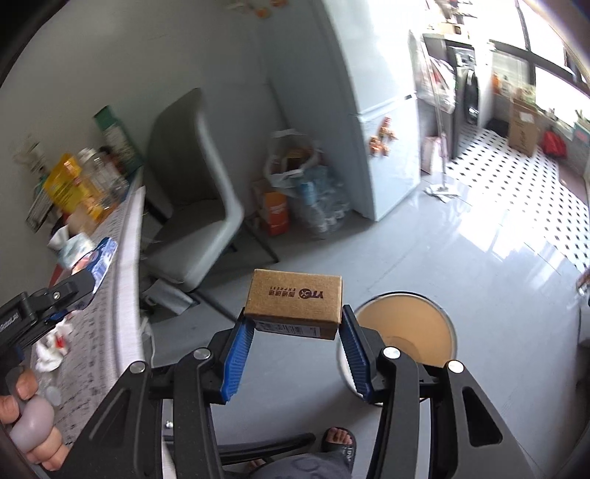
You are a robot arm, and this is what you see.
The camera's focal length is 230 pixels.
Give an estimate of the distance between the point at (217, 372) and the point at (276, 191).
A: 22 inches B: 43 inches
B
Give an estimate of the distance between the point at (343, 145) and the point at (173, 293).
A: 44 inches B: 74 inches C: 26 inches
A
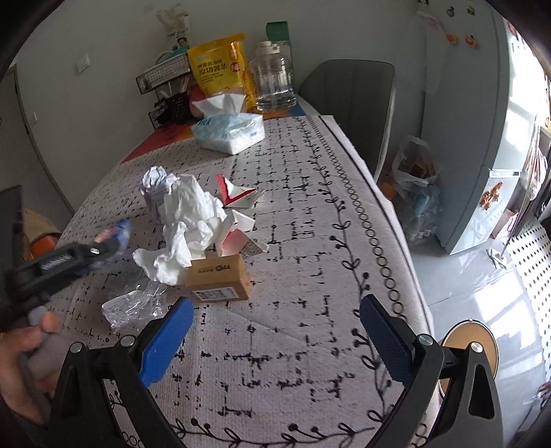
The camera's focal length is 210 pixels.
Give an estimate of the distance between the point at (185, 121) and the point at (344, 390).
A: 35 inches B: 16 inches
A
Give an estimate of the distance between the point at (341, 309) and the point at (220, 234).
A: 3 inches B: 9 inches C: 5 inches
C
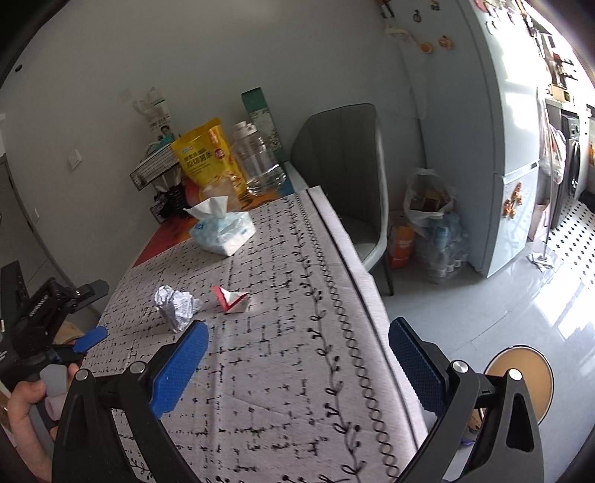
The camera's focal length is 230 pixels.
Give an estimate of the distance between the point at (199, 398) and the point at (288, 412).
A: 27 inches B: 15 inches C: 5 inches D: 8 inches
C
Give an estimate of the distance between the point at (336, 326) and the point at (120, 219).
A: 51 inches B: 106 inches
A
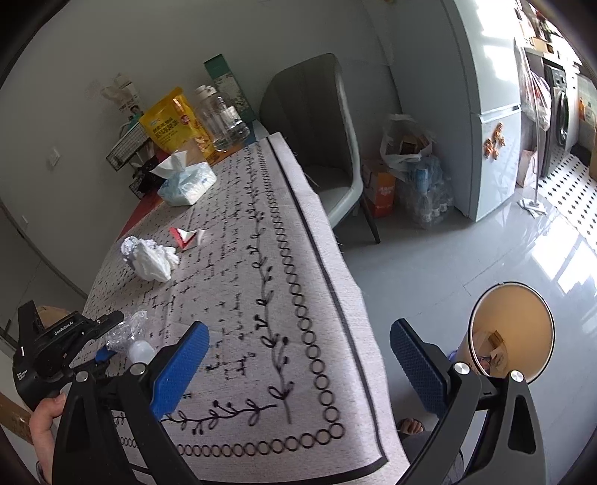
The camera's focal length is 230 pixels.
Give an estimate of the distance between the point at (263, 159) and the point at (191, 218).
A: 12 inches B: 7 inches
B
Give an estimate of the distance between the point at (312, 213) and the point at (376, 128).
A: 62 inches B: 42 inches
B
